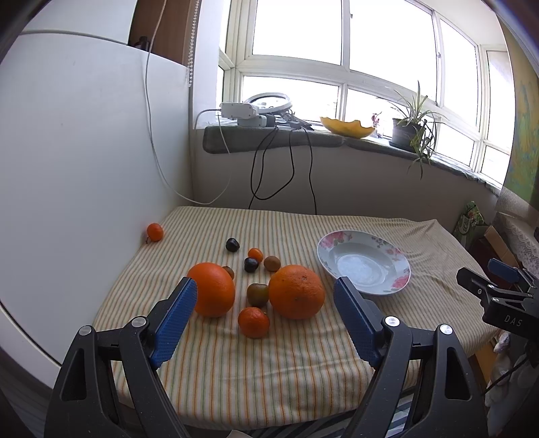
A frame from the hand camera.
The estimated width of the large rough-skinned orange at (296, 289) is 7.0 centimetres.
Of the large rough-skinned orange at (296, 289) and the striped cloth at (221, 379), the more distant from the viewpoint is the large rough-skinned orange.
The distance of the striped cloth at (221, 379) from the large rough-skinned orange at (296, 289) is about 13.7 centimetres.
